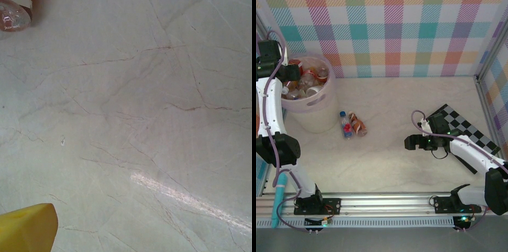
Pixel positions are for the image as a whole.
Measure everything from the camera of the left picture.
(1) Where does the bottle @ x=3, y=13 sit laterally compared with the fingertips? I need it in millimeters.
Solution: 166 to the left
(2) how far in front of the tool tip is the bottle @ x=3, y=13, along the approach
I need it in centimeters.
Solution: 20
